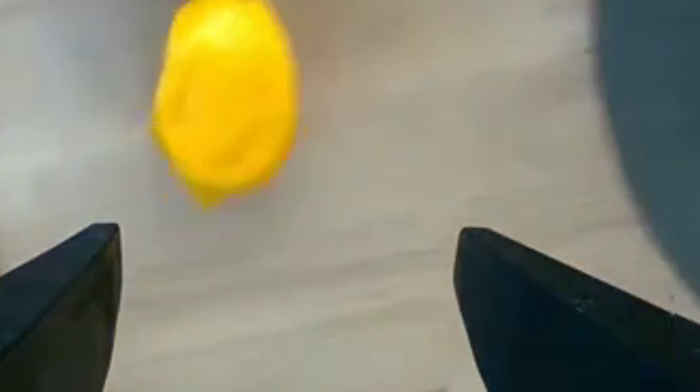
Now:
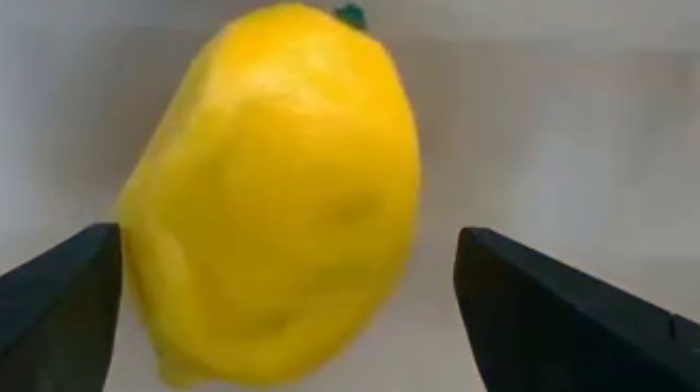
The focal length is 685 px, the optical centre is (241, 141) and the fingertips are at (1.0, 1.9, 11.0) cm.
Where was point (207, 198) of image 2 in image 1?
[185, 101]
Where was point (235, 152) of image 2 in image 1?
[196, 79]
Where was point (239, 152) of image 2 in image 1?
[198, 78]
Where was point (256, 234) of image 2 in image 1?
[220, 115]
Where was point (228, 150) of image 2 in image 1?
[193, 79]
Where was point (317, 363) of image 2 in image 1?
[276, 173]
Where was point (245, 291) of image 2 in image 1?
[225, 144]
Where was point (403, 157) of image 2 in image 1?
[280, 57]
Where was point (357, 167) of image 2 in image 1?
[256, 68]
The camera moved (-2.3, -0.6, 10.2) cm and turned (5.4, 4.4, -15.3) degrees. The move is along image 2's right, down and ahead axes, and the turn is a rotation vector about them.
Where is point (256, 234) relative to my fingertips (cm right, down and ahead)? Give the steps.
In image 1: (220, 115)
Lens distortion: small
Without the rotation = (220, 115) rotated by (-5.4, -4.4, 15.3) degrees = (167, 167)
Shift in x = 167 - 256 = -89 px
Pixels from centre = 167 - 241 = -74 px
Depth = (focal length * move right - pixels from centre * move ahead) / shift = (685 * (-2.3) - (-74) * 10.2) / (-89) = (-1575.5 - (-754.8)) / (-89) = -820.7 / (-89) = 9.2 cm
Right of the camera = (x - centre x) * depth / focal length = (256 - 241) * 9.2 / 685 = 0.2 cm
Down from the camera = (y - centre y) * depth / focal length = (234 - 141) * 9.2 / 685 = 1.2 cm
Offset = (right, down, depth) - fingertips = (0.2, 1.2, 9.2) - (1.0, 1.9, 11.0) = (-0.8, -0.7, -1.8) cm
Would closing now pinch that exact spot? maybe
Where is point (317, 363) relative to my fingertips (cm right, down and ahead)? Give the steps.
In image 1: (276, 173)
Lens distortion: small
Without the rotation = (276, 173) rotated by (-5.4, -4.4, 15.3) degrees = (206, 239)
Shift in y = 239 - 363 = -124 px
Pixels from centre = 239 - 141 = 98 px
Depth = (focal length * move down - pixels from centre * move ahead) / shift = (685 * (-0.6) - 98 * 10.2) / (-124) = (-411 - 999.6) / (-124) = -1410.6 / (-124) = 11.4 cm
Right of the camera = (x - centre x) * depth / focal length = (317 - 241) * 11.4 / 685 = 1.3 cm
Down from the camera = (y - centre y) * depth / focal length = (363 - 141) * 11.4 / 685 = 3.7 cm
Offset = (right, down, depth) - fingertips = (1.3, 3.7, 11.4) - (1.0, 1.9, 11.0) = (0.3, 1.8, 0.4) cm
Would closing now pinch that exact spot? no
